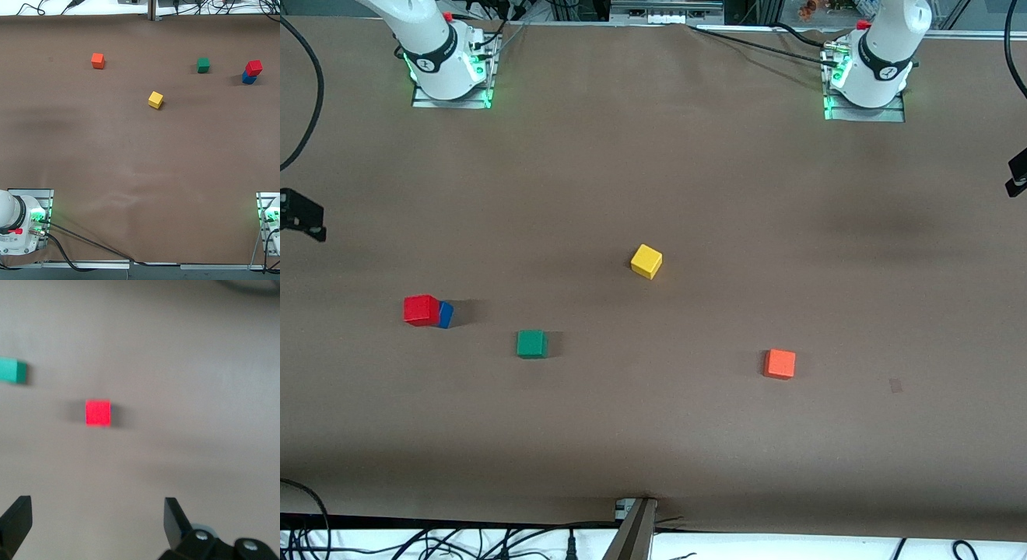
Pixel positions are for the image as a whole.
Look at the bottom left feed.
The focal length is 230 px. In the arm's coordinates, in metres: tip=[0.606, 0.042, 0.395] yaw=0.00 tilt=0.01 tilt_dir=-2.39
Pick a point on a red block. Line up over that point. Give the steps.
Red block: pixel (97, 413)
Spot straight below the gripper: (110, 425)
Offset right in the image: about -0.026 m
Offset up in the image: about 0.036 m
Image right, in the arm's axes = (cos(yaw), sin(yaw)) = (cos(0.00), sin(0.00)) = (1.000, 0.000)
Image up, in the arm's axes = (-sin(yaw), cos(yaw)) = (0.000, 1.000)
Move = offset right * image right + offset up * image up = -0.026 * (1.000, 0.000) + 0.036 * (0.000, 1.000) = (-0.026, 0.036) m
Goal = tip + move = (0.606, 0.042) + (-0.026, 0.036) = (0.580, 0.078) m
Length of the move = sqrt((-0.026)^2 + 0.036^2) = 0.044 m
Lined up to begin with (within 0.02 m)? 0.044 >= 0.02, so no
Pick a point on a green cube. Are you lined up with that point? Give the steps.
Green cube: pixel (10, 370)
Spot straight below the gripper: (110, 425)
Offset right in the image: about -0.215 m
Offset up in the image: about 0.132 m
Image right, in the arm's axes = (cos(yaw), sin(yaw)) = (cos(0.00), sin(0.00)) = (1.000, 0.000)
Image up, in the arm's axes = (-sin(yaw), cos(yaw)) = (0.000, 1.000)
Move = offset right * image right + offset up * image up = -0.215 * (1.000, 0.000) + 0.132 * (0.000, 1.000) = (-0.215, 0.132) m
Goal = tip + move = (0.606, 0.042) + (-0.215, 0.132) = (0.391, 0.174) m
Length of the move = sqrt((-0.215)^2 + 0.132^2) = 0.252 m
Lined up (within 0.02 m)? 0.252 >= 0.02, so no
